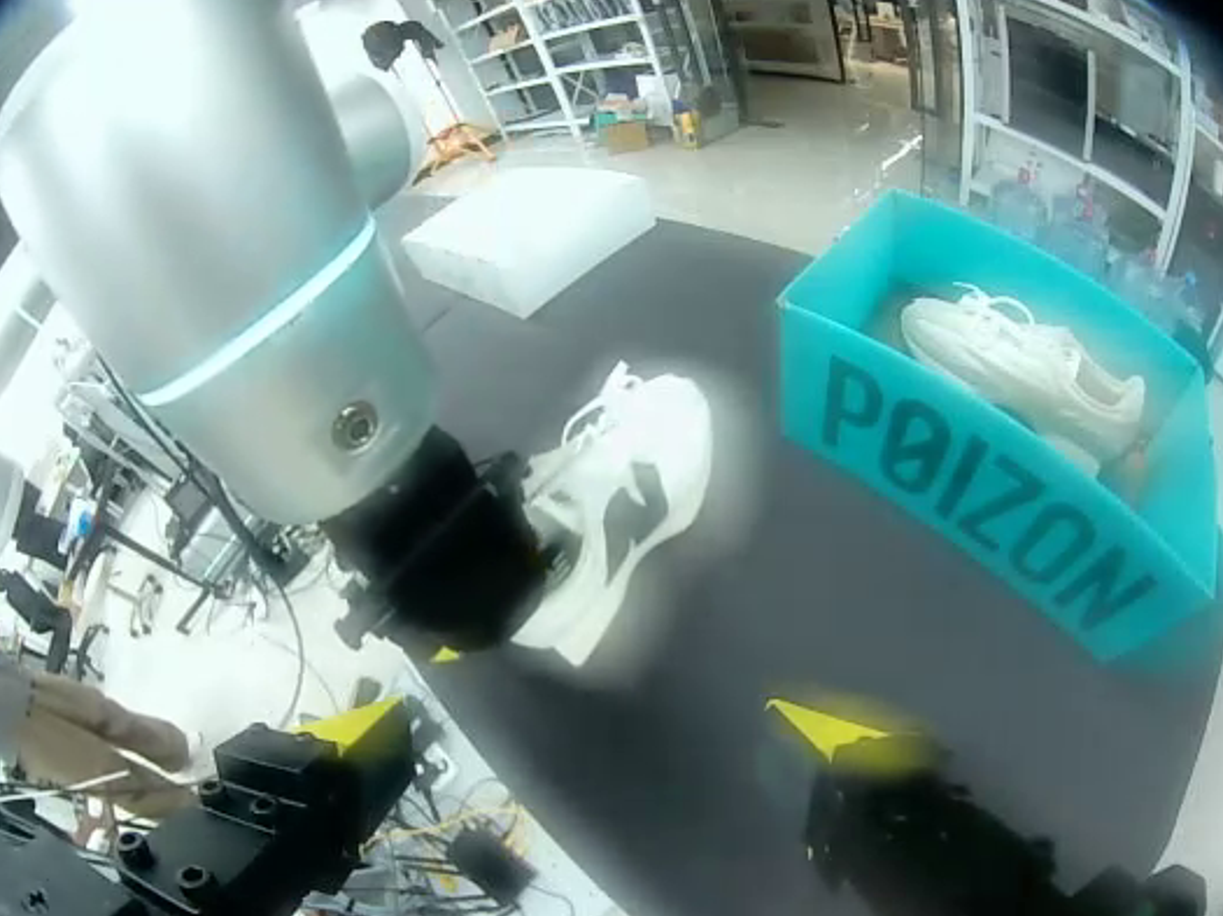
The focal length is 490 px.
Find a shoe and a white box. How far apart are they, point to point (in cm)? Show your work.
Shoe: at (620, 488), depth ≈ 37.5 cm
White box: at (527, 234), depth ≈ 60.0 cm
Gap across the image ≈ 40.1 cm
Depth gap = 60.0 - 37.5 = 22.5 cm
Distance = √(gap across the image² + depth gap²) = √(40.1² + 22.5²) = 46.0 cm
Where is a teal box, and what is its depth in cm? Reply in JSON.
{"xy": [958, 471], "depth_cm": 28.3}
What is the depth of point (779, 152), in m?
2.258
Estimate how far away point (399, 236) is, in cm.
106.1
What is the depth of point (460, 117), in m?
3.573
